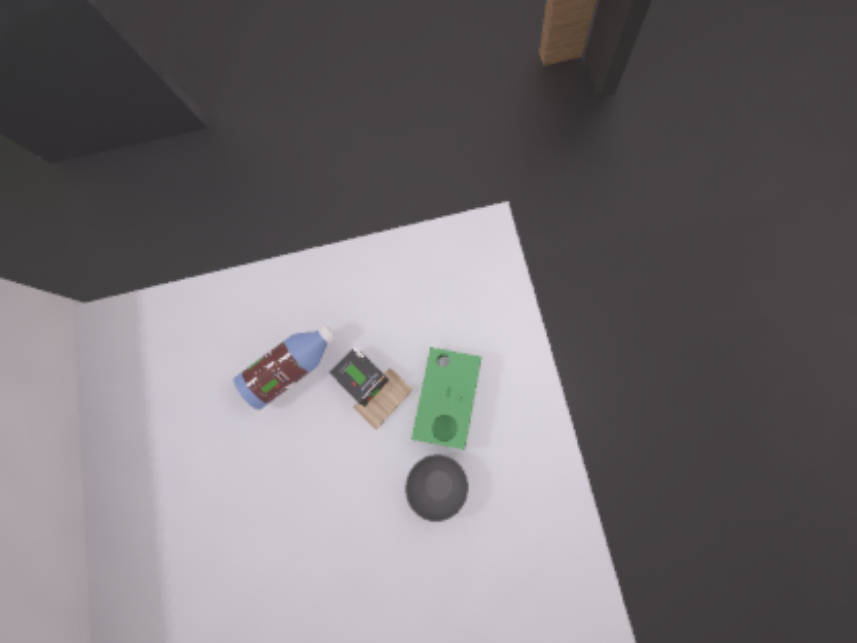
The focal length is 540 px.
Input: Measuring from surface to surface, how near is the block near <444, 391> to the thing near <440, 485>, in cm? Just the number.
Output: 1.2
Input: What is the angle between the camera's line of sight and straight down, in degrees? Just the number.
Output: 12
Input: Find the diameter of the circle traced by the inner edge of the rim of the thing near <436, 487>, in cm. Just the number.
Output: 8.8
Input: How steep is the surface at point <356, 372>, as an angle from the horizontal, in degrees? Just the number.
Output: 11
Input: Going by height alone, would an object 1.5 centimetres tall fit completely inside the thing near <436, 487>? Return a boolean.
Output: True
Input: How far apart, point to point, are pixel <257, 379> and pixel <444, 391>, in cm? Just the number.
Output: 27.5
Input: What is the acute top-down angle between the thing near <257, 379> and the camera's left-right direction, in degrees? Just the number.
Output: 37
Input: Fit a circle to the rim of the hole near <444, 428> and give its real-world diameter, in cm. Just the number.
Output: 3.8
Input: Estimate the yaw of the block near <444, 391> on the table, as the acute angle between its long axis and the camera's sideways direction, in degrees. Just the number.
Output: 79
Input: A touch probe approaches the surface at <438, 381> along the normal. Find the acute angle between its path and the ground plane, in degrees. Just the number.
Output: 88
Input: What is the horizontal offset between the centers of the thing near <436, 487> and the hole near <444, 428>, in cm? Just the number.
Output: 8.4
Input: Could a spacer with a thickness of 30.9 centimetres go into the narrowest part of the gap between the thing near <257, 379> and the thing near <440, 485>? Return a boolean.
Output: False
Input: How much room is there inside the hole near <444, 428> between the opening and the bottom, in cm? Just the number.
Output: 2.4
